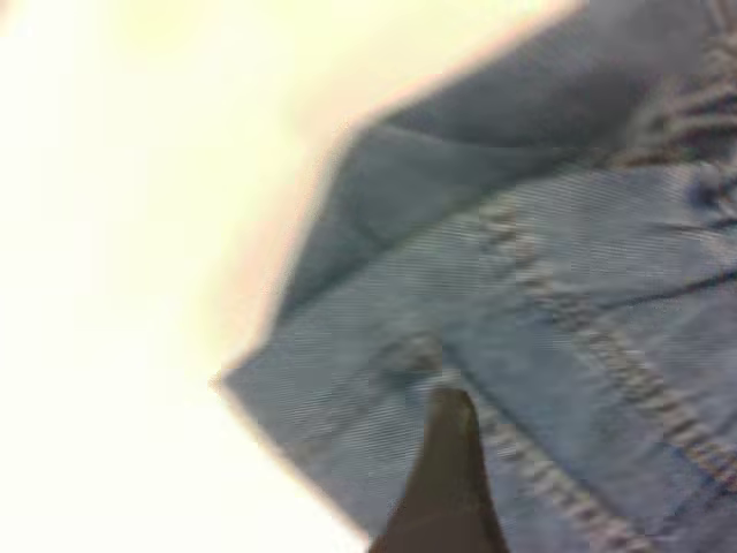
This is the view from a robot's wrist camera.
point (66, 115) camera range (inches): 11.8
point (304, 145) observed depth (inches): 11.0
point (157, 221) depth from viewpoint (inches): 11.7
